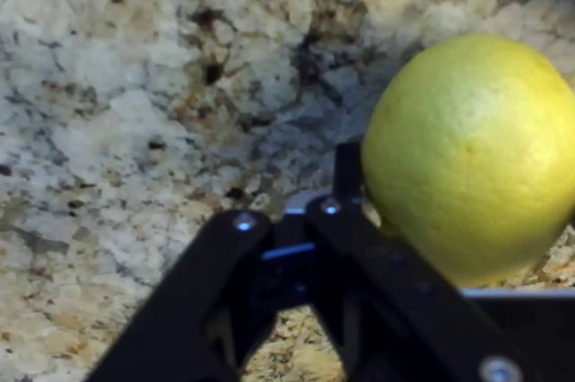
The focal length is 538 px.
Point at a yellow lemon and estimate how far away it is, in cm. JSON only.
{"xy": [475, 151], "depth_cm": 12.6}
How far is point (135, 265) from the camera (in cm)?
19.9
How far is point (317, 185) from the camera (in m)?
0.190
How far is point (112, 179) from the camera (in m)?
0.178
